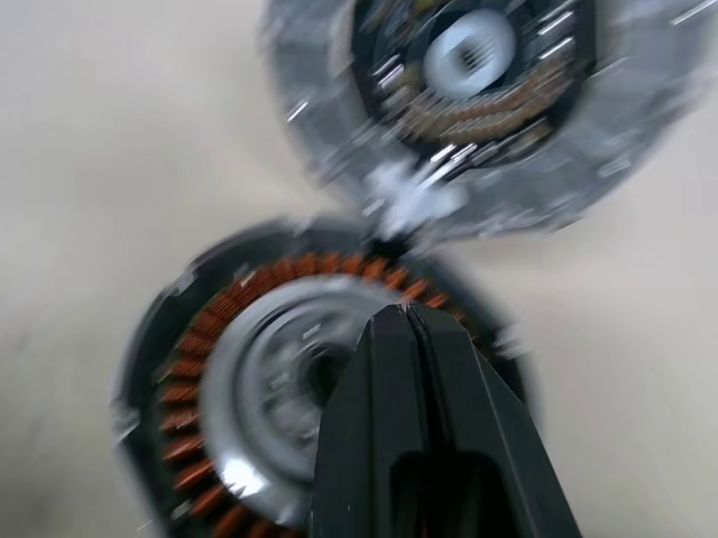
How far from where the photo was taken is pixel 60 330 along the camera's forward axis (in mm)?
124

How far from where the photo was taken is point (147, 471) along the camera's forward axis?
0.088 m

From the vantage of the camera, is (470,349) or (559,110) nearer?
(470,349)

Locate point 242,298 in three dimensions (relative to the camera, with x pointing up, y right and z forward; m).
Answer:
(-0.007, -0.028, 0.115)

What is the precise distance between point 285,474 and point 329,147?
7.9 centimetres

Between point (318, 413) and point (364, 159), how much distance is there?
2.54 inches

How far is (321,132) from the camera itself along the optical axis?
115 millimetres

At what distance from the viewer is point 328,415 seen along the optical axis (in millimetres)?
67

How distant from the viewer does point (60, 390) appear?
11.6 centimetres

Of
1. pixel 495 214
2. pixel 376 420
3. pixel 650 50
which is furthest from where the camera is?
pixel 495 214

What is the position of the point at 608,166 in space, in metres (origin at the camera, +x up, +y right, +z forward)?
(0.024, 0.060, 0.104)

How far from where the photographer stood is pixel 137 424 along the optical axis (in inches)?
3.62

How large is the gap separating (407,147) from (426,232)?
0.93 inches

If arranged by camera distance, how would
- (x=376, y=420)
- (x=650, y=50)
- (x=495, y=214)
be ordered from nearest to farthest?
1. (x=376, y=420)
2. (x=650, y=50)
3. (x=495, y=214)

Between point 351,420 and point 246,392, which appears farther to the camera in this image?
point 246,392

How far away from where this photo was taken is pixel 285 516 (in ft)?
0.291

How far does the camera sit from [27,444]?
10.8 centimetres

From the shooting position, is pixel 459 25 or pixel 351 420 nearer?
pixel 351 420

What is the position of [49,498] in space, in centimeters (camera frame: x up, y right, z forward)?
(-5.3, -7.1, 10.3)

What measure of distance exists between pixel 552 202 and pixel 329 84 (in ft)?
0.207

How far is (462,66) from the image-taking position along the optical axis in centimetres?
10.4

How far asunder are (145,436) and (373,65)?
0.098m
